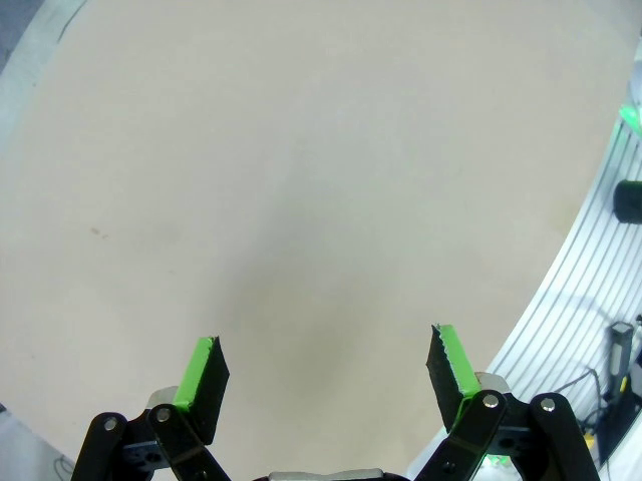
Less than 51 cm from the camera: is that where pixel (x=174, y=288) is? yes
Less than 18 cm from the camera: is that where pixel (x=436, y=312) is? no
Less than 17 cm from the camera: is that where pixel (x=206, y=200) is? no
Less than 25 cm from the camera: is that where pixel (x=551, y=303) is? no
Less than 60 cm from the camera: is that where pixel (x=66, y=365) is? yes
